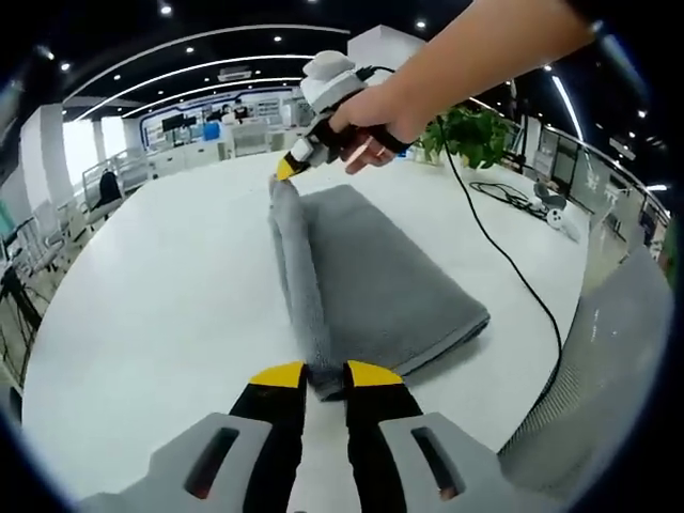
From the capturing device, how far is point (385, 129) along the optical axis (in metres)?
0.218

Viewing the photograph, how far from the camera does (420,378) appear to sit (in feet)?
0.493

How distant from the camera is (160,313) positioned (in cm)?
18.7

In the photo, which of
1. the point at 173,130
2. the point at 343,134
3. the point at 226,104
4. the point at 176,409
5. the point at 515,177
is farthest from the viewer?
the point at 226,104

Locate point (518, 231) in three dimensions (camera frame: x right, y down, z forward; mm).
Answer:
(406, -64, 377)

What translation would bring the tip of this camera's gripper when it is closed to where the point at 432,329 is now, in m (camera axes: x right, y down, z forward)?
(0.079, 0.004, 0.037)

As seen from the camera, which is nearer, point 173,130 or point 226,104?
point 173,130

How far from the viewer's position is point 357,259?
0.247 meters

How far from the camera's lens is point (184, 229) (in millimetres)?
342

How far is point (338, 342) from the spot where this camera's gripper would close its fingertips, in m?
0.040

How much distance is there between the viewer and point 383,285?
0.210 meters

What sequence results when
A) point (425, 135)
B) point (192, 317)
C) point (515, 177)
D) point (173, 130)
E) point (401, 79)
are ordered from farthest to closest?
point (173, 130) → point (515, 177) → point (425, 135) → point (192, 317) → point (401, 79)

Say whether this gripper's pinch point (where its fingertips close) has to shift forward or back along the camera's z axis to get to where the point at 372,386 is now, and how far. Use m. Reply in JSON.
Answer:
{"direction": "back", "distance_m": 0.042}

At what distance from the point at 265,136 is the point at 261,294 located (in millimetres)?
2664

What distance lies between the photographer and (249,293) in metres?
0.223

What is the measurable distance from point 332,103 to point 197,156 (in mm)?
2584

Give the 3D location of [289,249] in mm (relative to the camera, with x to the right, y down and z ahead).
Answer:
(-41, -9, 196)

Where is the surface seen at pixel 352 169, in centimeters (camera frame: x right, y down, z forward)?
(2.2, -12.0, 28.3)

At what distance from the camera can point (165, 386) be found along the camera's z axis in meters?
0.125

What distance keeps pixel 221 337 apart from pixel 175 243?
0.226 meters

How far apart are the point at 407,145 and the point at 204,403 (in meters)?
0.318

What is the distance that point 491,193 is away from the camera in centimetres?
58.9

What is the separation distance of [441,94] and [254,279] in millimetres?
270

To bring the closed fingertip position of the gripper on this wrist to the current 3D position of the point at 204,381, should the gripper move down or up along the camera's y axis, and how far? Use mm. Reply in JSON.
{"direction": "down", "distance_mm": 45}

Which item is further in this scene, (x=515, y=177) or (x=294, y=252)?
(x=515, y=177)

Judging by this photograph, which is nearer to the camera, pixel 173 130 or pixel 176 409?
pixel 176 409

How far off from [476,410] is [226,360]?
0.670ft
